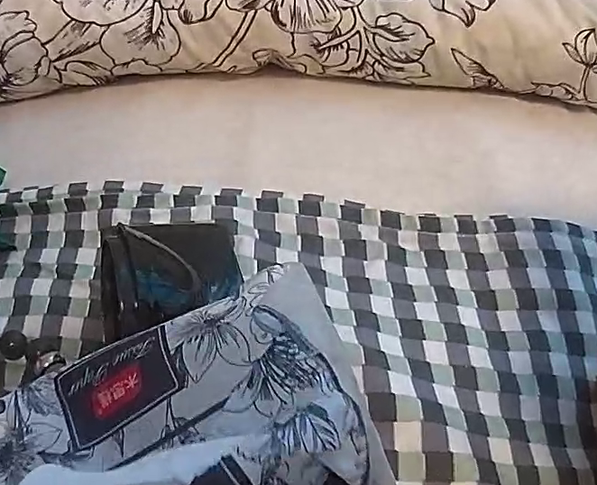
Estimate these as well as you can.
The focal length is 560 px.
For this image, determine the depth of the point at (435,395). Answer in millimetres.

189 millimetres

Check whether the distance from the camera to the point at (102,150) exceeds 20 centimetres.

Yes

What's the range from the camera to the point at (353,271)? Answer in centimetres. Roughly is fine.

23 centimetres

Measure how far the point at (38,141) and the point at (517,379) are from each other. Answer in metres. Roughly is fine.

0.29 metres

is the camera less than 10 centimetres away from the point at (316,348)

No

